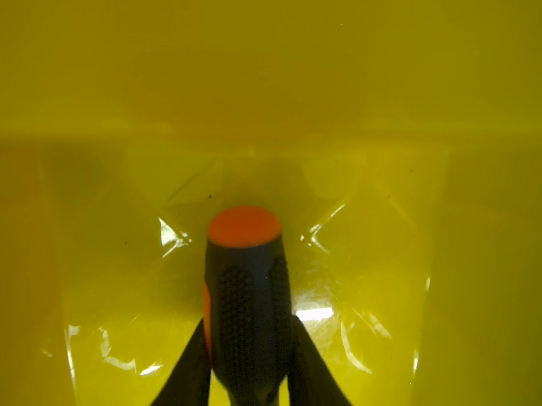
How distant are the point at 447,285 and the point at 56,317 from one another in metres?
0.157

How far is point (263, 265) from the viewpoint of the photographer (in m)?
0.068

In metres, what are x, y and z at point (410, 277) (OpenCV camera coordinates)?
(0.058, 0.029, 0.101)

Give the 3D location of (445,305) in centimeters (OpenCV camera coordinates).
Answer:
(6.6, 3.6, 9.2)

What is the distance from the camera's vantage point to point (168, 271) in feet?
0.302

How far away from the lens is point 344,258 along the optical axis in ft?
0.319

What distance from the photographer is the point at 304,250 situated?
95 mm

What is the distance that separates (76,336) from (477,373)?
152 millimetres

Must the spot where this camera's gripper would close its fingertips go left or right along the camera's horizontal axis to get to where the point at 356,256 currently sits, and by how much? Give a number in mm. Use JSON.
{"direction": "right", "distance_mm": 42}

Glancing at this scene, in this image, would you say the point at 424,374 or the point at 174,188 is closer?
the point at 174,188

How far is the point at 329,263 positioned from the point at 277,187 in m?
0.038

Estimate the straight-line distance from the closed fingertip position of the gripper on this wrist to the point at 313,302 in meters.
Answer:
0.027

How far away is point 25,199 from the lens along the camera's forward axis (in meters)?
0.074

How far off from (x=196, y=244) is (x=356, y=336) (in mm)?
81

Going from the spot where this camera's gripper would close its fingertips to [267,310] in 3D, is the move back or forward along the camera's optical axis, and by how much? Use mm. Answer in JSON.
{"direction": "back", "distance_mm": 28}

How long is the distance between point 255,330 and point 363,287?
2.21 inches

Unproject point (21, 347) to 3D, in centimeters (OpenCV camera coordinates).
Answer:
(-9.0, 4.9, 7.5)

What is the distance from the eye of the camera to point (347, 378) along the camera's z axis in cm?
11.1

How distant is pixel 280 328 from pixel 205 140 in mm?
63

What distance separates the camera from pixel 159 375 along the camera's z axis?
10.2 cm

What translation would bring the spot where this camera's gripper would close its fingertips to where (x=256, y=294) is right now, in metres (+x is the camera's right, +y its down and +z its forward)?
(0.003, -0.024, -0.029)

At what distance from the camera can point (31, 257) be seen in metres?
0.078

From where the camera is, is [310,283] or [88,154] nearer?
[88,154]

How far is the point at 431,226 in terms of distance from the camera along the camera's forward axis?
9.5 centimetres
